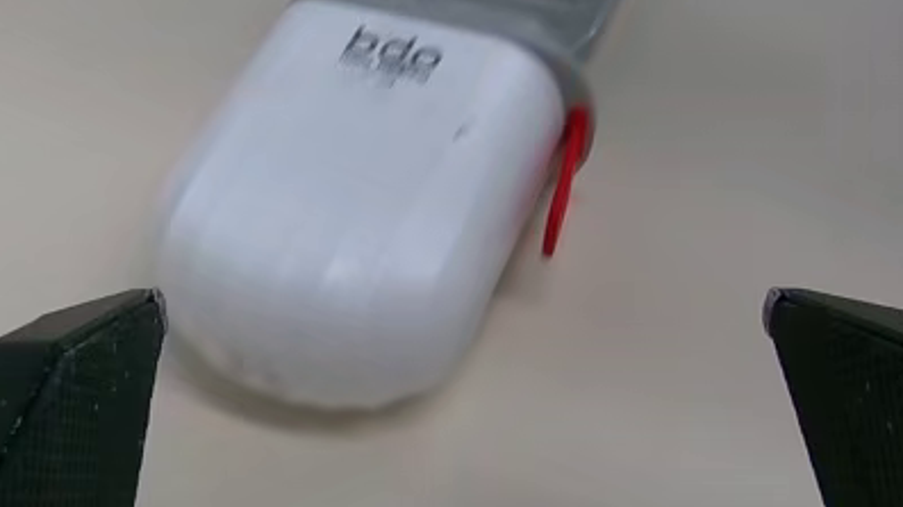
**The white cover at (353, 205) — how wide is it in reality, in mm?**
62

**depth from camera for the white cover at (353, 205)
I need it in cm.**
15.7

